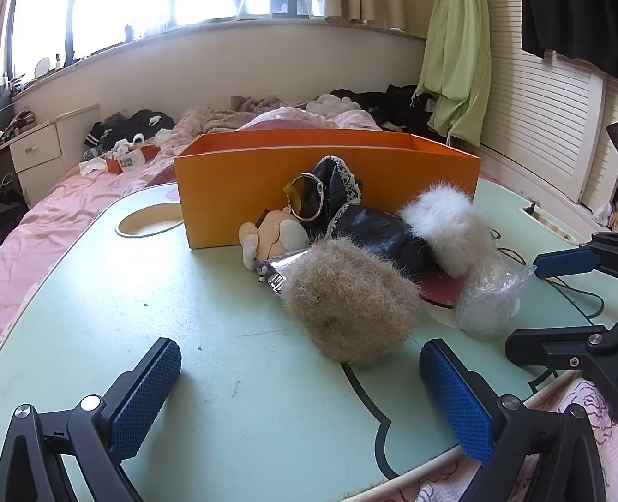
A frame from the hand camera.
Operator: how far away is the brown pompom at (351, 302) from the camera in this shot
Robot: 9.4 cm
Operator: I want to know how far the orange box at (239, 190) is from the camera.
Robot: 18.1 cm
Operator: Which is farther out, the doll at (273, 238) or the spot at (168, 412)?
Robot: the doll at (273, 238)
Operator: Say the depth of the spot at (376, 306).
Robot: 9.4 cm
